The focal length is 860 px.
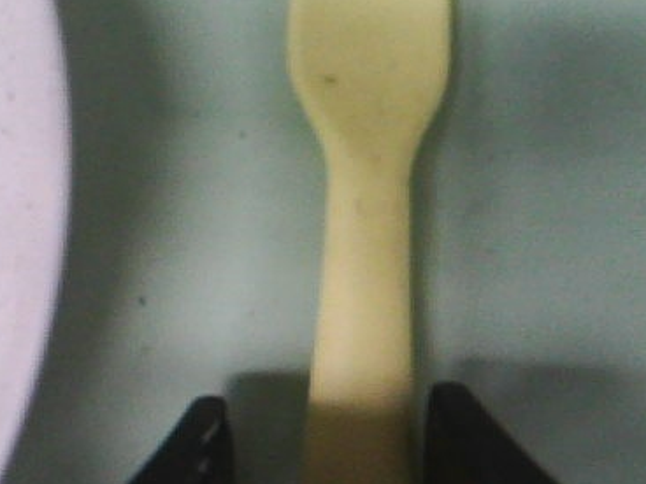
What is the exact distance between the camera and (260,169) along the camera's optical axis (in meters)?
0.13

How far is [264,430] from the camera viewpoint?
12.3 cm

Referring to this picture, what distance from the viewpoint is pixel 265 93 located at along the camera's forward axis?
5.14 inches

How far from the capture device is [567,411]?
0.12 meters

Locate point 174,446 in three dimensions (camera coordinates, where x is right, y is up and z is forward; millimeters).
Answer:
(-16, -23, 96)

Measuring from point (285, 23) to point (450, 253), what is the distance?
1.71 inches

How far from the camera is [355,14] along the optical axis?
0.416ft

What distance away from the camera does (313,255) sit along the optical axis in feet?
0.42

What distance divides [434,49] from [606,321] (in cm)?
4.7

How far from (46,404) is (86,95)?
4.6cm

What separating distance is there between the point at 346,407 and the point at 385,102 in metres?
0.04

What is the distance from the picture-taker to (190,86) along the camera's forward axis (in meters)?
0.13

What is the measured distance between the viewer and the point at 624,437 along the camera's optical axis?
0.12 metres

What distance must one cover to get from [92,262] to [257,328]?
26mm

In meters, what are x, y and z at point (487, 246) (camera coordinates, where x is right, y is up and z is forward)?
(0.024, -0.001, 0.127)

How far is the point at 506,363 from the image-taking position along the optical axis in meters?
0.12

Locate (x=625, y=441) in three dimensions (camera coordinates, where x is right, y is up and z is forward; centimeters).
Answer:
(4.3, -2.8, 12.2)

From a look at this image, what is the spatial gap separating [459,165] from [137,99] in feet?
0.16
